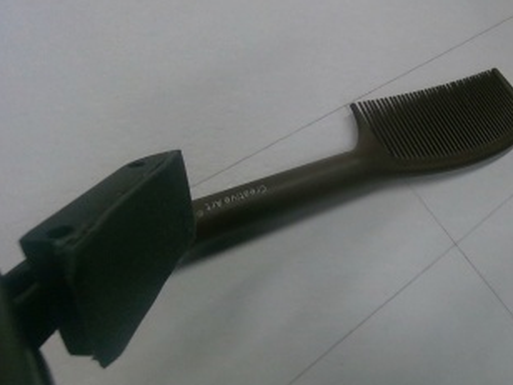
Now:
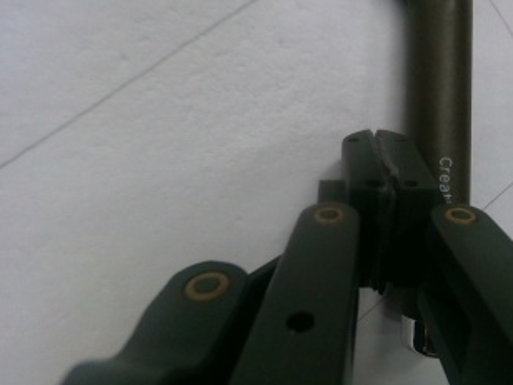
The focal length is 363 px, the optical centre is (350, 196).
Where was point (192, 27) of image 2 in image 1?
[200, 176]
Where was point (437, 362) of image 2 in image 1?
out of view
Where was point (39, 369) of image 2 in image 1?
out of view
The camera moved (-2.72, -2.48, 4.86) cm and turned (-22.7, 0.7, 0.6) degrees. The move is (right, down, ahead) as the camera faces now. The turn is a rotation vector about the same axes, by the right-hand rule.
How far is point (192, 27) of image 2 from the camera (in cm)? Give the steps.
Match in image 1: (200, 176)
Lens distortion: small
With the camera's turn undone = (200, 176) rotated by (22.7, -0.7, -0.6) degrees = (177, 21)
Parallax in x = 177 - 192 = -15 px
Pixels from centre = 177 - 350 = -173 px
Depth = (focal length · move right - pixels from centre · move ahead) / parallax = (363 · (-2.72) - (-173) · 4.86) / (-15) = (-987.36 - (-840.78)) / (-15) = -146.58 / (-15) = 9.8 cm
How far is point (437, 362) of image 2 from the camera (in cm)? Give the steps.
Match in image 1: out of view, so can't triangulate
Estimated depth ≈ 11.7 cm
